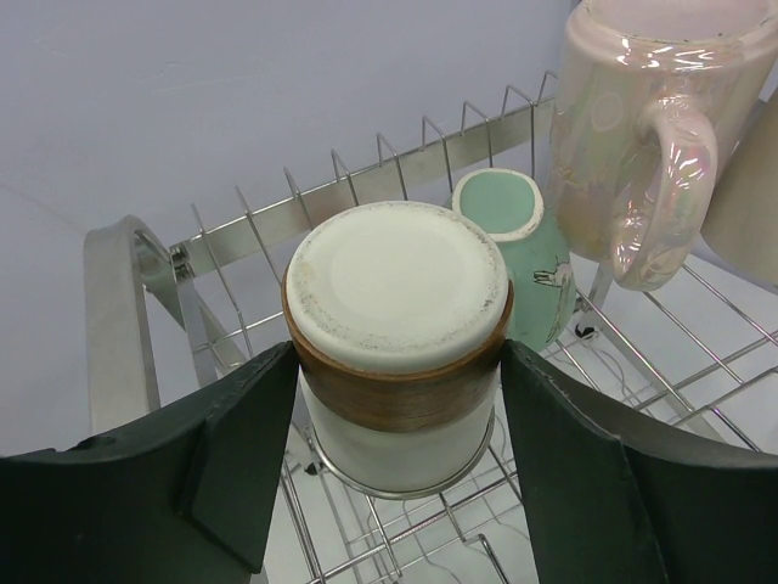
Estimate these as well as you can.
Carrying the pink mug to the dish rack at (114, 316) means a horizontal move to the left in the frame.
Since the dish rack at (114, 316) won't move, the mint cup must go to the left in the image to meet it.
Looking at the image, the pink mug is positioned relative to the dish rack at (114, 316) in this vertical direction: up.
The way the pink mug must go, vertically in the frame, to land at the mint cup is down.
